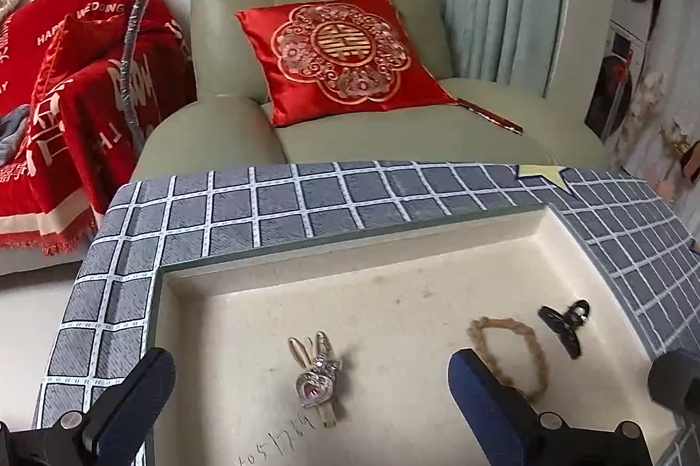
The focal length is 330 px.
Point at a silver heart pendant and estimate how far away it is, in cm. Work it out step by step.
Location: (314, 388)
Edges: (296, 390), (333, 386)
Size in pixels = √((333 - 296)² + (390 - 386)²) = 37 px
Actual size ≈ 1.9 cm
Distance from the camera = focal length × actual size / size in pixels = 330 × 1.9 / 37 = 16.9 cm
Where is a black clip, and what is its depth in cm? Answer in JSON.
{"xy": [562, 325], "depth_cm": 16.1}
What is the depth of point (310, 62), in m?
0.599
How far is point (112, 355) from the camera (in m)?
0.177
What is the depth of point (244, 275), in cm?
19.5
